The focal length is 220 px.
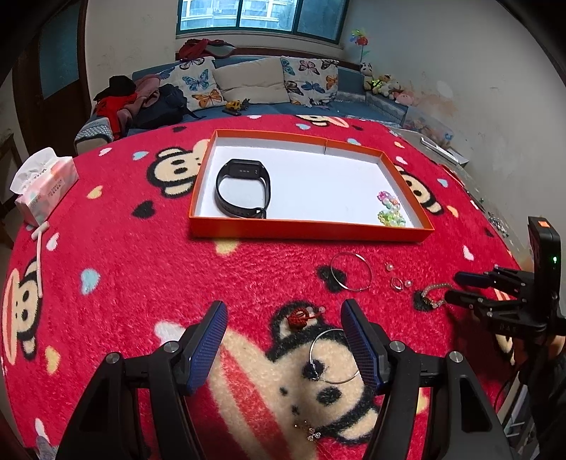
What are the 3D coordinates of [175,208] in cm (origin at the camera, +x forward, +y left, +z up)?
(23.0, 12.7, 4.4)

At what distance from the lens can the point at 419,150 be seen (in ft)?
1.655

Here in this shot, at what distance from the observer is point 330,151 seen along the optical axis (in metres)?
0.343

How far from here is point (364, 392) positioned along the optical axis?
0.467 feet

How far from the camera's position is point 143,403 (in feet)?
0.359

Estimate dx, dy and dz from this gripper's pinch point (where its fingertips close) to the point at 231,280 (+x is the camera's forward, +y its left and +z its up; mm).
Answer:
(59, 46, 4)

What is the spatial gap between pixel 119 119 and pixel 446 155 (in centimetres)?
156.4

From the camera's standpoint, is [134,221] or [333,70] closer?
[134,221]

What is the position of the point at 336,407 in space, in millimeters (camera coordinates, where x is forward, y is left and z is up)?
(134, -42, -128)

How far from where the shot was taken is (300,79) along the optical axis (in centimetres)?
143.1

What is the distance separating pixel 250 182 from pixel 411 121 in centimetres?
196.4

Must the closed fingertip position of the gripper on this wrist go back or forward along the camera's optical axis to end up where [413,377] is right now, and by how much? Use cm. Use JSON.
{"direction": "back", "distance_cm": 7.5}

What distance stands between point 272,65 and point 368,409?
1.988m

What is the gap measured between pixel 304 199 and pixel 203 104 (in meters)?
1.438

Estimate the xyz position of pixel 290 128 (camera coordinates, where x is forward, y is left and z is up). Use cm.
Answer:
(39.6, -1.5, 23.9)

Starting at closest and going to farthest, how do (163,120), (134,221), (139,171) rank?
1. (134,221)
2. (139,171)
3. (163,120)

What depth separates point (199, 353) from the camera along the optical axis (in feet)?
0.251

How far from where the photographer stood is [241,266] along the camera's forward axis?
20.0 centimetres

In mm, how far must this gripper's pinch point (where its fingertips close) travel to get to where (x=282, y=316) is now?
53

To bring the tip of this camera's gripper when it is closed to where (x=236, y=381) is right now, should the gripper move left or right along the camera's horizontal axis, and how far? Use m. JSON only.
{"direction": "left", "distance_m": 0.036}

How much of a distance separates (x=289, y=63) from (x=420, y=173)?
5.502ft

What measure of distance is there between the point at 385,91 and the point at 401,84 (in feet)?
0.776

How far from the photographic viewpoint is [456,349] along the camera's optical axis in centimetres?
16.8

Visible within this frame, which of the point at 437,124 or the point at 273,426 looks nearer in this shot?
the point at 273,426

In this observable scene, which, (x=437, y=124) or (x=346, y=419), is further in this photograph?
(x=437, y=124)

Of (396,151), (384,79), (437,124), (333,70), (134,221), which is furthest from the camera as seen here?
(384,79)

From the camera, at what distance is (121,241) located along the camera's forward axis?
19.2 cm
